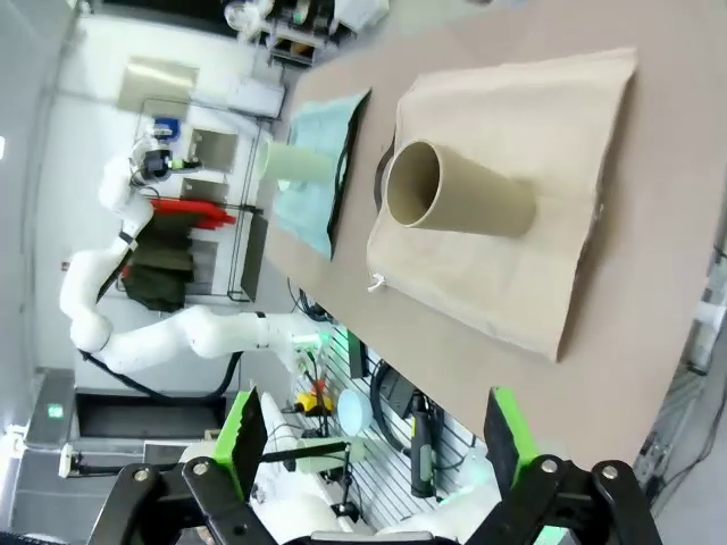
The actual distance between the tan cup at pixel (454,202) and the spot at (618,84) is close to 8.8 in.
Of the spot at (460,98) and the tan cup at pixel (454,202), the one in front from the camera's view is the tan cup at pixel (454,202).
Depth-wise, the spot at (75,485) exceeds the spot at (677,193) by 85.0 in.
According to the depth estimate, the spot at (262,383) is 153.4 in from the camera.
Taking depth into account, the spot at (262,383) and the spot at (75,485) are 82.0 in apart.
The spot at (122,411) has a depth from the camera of 176.8 in.
